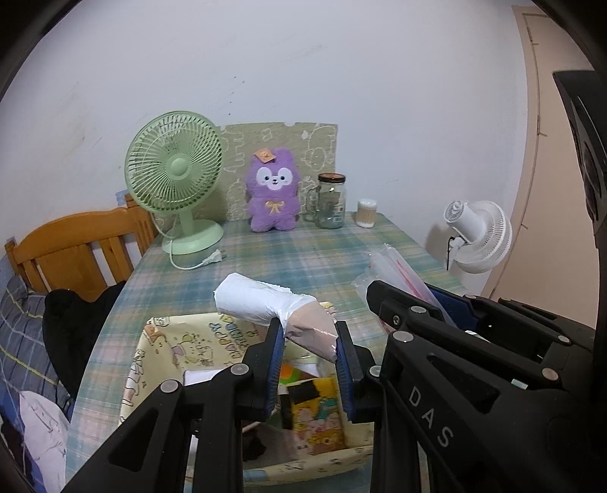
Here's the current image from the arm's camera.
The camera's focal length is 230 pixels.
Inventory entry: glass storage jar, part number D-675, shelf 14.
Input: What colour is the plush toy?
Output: The plush toy is purple.
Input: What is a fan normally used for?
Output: Moving air to cool people
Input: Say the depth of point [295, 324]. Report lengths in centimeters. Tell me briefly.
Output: The depth of point [295, 324] is 11.4cm.
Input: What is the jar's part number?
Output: D-675
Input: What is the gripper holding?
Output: It is holding a crumpled white item that looks like paper or a wrapper.
